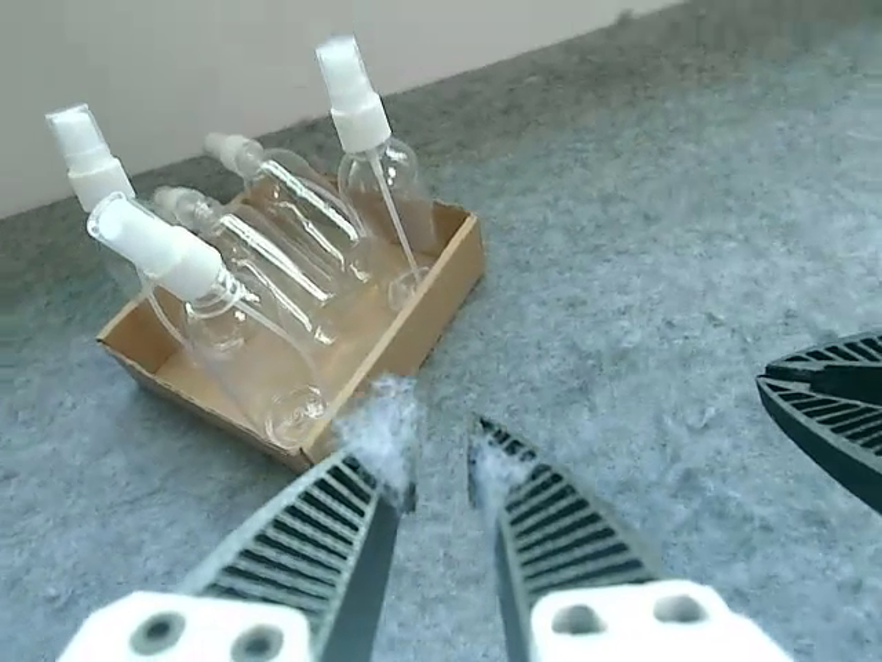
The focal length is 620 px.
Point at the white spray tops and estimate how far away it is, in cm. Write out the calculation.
Location: (353, 90)
Edges: (329, 101), (371, 87)
Size in pixels = √((371 - 329)² + (101 - 87)²) = 44 px
Physical size ≈ 1.9 cm
Distance from the camera = focal length · physical size / size in pixels = 620 · 1.9 / 44 = 26.8 cm
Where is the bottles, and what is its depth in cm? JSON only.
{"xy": [296, 228], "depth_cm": 35.5}
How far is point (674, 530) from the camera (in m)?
0.253
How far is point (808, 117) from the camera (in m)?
0.381
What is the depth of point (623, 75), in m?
0.446
